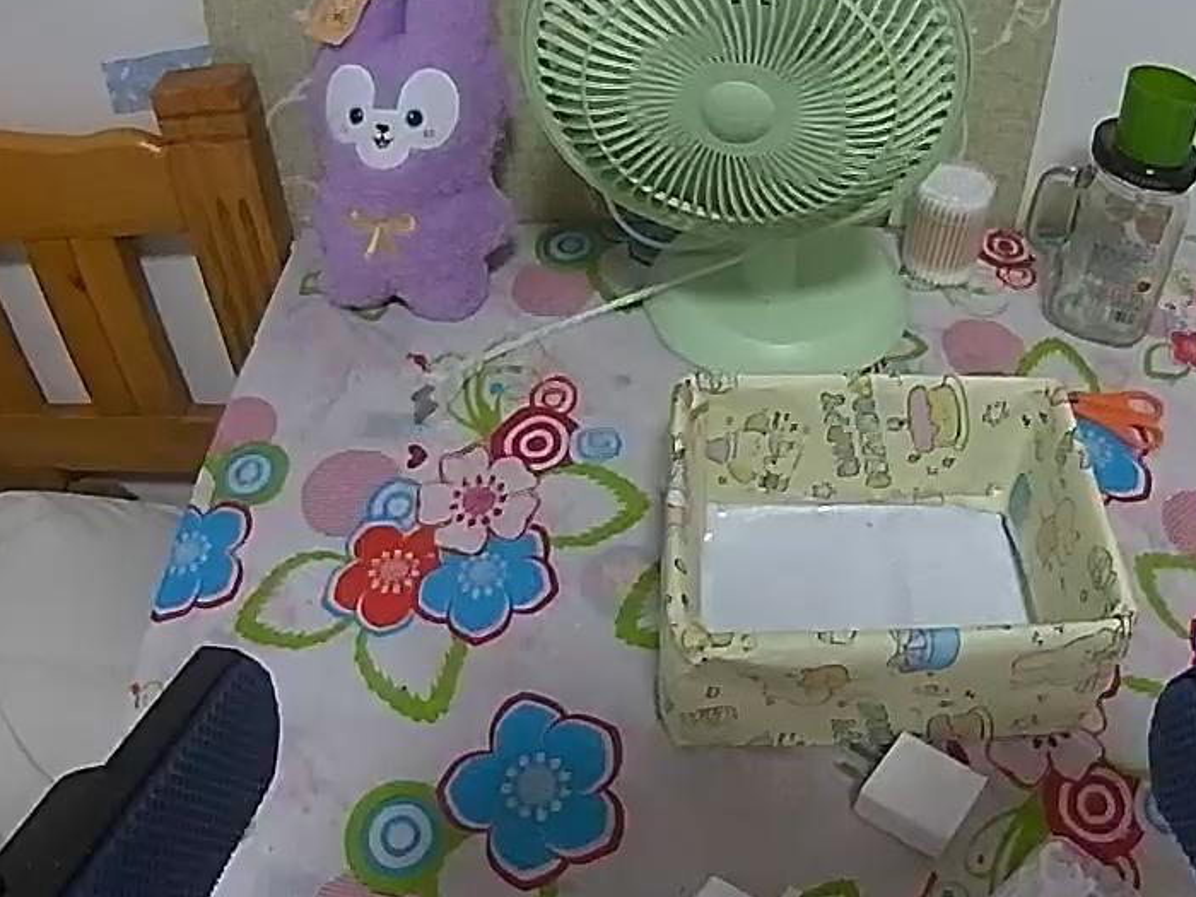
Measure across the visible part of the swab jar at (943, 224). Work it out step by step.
Physical size ≈ 9.2 cm
Endpoints: (920, 285), (968, 164)
Size in the image = √((968 - 920)² + (285 - 164)²) = 130 px
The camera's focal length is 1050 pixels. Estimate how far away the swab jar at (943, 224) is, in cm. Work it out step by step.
Distance from the camera = focal length · physical size / size in the image = 1050 · 9.2 / 130 = 74.3 cm
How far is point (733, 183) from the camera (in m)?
0.514
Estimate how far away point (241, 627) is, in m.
0.499
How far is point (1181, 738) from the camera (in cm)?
10.2
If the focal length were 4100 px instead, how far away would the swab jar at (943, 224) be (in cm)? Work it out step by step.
Distance from the camera = focal length · physical size / size in the image = 4100 · 9.2 / 130 = 290.2 cm
